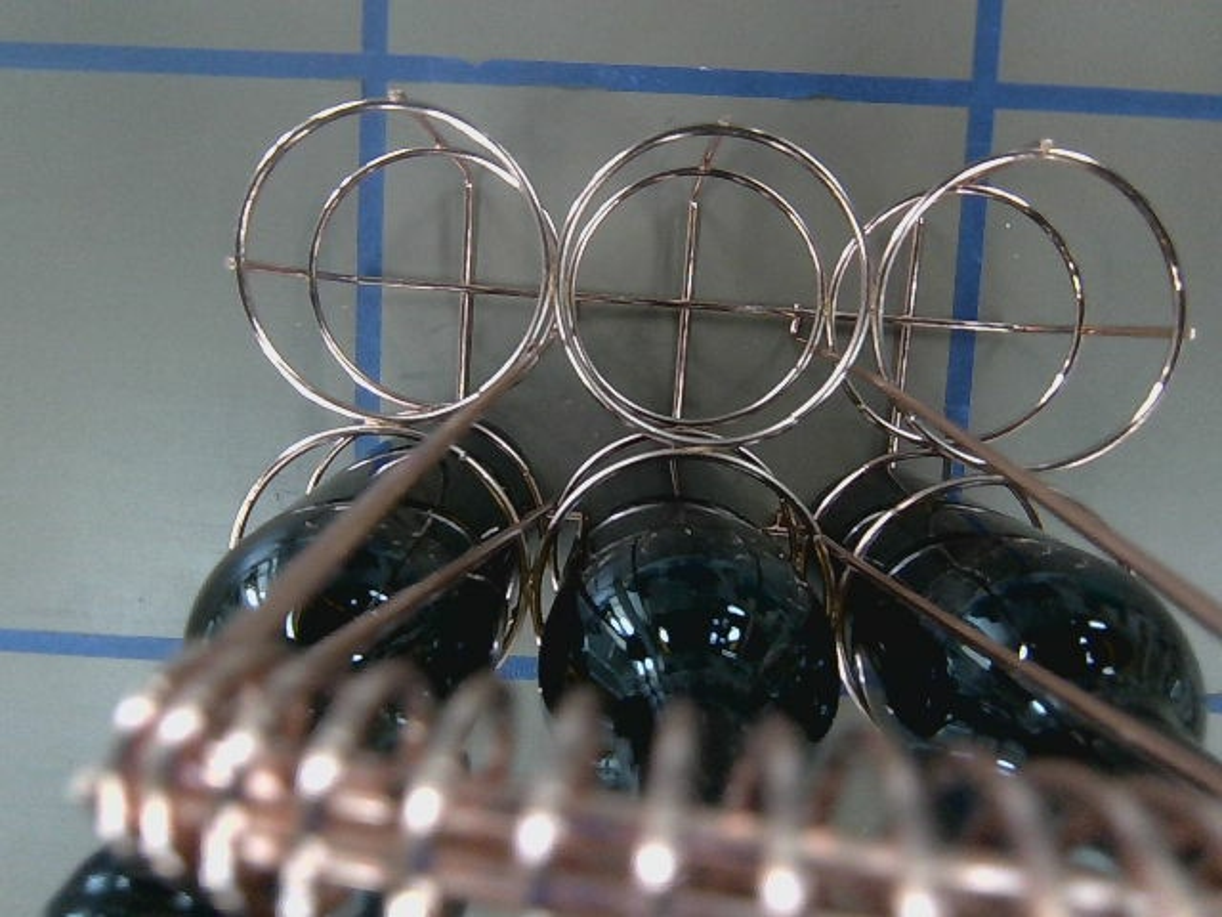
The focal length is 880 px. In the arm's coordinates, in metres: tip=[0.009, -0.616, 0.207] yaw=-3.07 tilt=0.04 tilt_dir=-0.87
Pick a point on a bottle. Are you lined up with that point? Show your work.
Bottle: at (680, 602)
Where the gripper would land: (682, 784)
Error right in the picture: about 0.002 m
Error up in the picture: about 0.026 m
Picture right, in the arm's axes = (cos(yaw), sin(yaw)) = (cos(-3.07), sin(-3.07)) = (-0.997, -0.072)
Picture up, in the arm's axes = (-sin(yaw), cos(yaw)) = (0.072, -0.997)
Move = error right * picture right + error up * picture up = 0.002 * (-0.997, -0.072) + 0.026 * (0.072, -0.997) = (0.000, -0.026) m
Goal = tip + move = (0.009, -0.616) + (0.000, -0.026) = (0.009, -0.642) m
Length of the move = sqrt(0.000^2 + (-0.026)^2) = 0.026 m
Lined up (within 0.02 m)? 0.026 >= 0.02, so no
